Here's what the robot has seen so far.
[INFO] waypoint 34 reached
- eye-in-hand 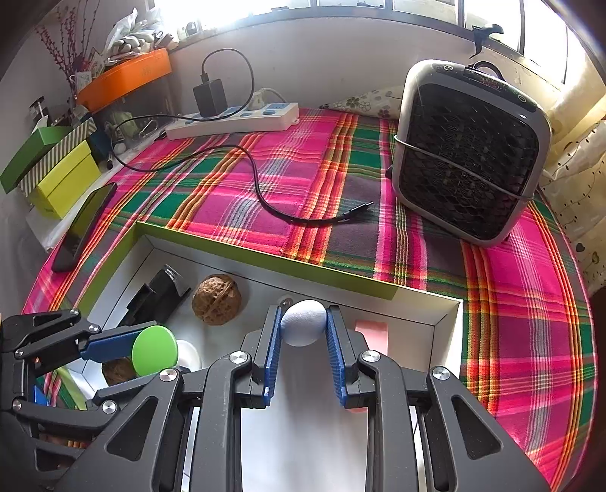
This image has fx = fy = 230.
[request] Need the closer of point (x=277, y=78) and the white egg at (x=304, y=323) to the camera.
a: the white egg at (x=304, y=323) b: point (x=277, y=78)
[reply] a
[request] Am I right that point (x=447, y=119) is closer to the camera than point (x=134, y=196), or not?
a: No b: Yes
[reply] b
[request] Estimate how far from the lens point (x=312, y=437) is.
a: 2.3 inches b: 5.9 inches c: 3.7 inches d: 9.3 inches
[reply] c
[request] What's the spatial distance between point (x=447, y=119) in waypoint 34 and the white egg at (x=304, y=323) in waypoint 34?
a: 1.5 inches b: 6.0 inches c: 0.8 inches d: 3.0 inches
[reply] b
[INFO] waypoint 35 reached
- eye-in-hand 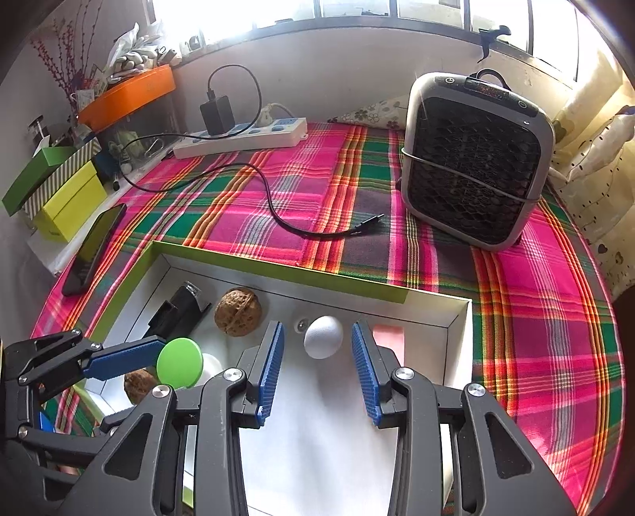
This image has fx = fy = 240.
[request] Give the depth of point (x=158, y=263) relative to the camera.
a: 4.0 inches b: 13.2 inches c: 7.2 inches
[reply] c
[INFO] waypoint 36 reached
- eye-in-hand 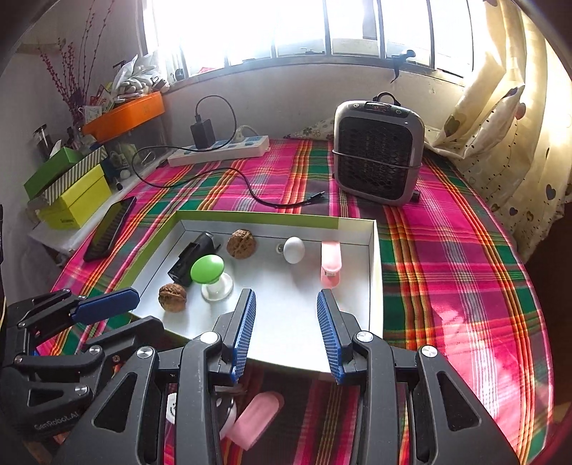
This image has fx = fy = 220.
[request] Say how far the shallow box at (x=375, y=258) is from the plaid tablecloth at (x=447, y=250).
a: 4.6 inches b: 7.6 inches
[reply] a
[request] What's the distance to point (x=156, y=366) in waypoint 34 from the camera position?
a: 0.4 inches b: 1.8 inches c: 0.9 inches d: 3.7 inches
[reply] d
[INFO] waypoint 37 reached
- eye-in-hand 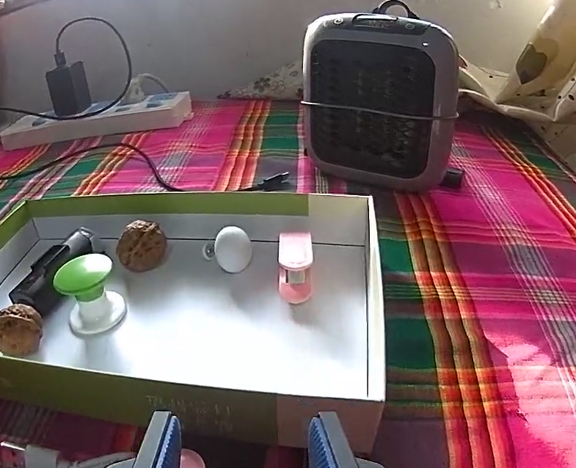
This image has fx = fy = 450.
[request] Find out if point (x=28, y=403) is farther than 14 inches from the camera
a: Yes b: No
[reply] b
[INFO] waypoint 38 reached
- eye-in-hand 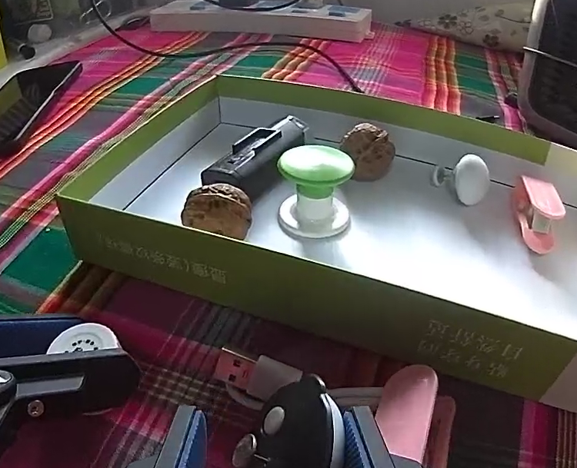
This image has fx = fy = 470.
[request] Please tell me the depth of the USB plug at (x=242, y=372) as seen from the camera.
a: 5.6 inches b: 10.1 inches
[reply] a
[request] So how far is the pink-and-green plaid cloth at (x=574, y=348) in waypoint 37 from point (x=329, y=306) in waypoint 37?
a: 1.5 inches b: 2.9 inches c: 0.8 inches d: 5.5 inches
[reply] d
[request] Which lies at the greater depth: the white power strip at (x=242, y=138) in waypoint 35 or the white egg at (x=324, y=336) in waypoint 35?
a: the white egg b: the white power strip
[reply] b
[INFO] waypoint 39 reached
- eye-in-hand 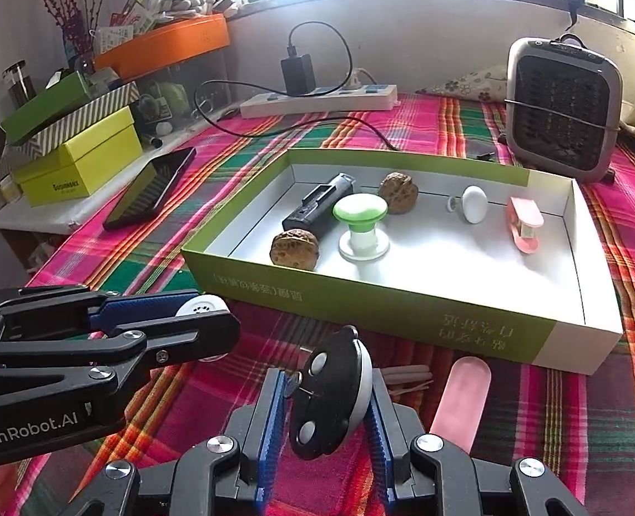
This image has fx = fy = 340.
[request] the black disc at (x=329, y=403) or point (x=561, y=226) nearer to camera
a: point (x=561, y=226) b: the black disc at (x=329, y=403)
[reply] b
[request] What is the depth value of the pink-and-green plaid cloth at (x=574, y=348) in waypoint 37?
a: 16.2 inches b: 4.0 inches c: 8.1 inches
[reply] c
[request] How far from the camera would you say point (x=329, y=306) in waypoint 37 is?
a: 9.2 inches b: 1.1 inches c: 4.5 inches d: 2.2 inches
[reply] a
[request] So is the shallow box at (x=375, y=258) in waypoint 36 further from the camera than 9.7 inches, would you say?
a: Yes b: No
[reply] b
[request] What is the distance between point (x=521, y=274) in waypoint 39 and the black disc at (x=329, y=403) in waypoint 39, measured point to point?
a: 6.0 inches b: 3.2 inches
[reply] a
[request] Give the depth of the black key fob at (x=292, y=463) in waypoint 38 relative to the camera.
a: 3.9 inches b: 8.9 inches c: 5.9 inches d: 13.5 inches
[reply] a
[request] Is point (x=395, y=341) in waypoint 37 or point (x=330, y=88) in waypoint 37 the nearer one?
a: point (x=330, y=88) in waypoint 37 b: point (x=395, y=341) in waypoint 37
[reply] b
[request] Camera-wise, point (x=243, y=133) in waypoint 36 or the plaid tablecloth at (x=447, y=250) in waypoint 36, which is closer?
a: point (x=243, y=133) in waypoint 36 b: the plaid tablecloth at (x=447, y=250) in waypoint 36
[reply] b
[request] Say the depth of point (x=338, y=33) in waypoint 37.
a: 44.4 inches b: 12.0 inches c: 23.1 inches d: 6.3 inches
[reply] b
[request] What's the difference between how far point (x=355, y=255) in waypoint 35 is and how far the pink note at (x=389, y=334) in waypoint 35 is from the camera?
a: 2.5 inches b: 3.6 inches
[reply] a
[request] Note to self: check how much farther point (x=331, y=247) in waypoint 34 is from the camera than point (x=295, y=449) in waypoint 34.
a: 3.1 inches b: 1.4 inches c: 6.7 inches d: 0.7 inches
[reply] a
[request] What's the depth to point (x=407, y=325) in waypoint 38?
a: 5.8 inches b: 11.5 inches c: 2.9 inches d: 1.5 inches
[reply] a
